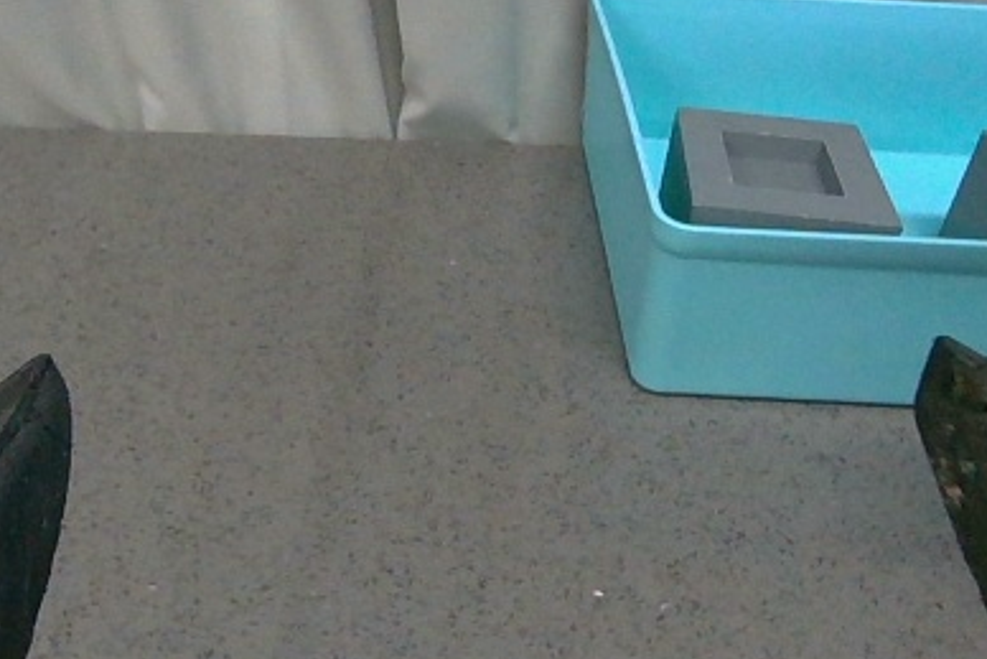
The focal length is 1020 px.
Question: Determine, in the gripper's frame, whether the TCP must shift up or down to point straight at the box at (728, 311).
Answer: It's down in the gripper's frame.

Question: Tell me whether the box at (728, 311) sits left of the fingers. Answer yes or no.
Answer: No.

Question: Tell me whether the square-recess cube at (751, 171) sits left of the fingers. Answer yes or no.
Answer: No.

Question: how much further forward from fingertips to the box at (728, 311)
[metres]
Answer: Still 0.267 m.

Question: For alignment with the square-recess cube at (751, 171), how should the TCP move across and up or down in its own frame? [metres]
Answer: Go 0.167 m right and 0.168 m down.

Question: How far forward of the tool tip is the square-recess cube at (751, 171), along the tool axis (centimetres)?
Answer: Close to 34.9 cm.

